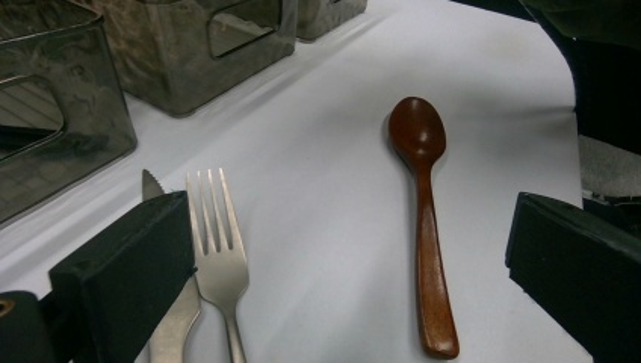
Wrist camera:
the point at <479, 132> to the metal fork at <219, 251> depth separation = 10 cm.
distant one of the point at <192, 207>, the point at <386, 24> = The point at <386, 24>.
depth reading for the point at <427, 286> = 15 cm.
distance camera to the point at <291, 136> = 23 cm.
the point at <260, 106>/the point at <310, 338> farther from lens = The point at <260, 106>.
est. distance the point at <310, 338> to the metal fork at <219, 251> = 6 cm.
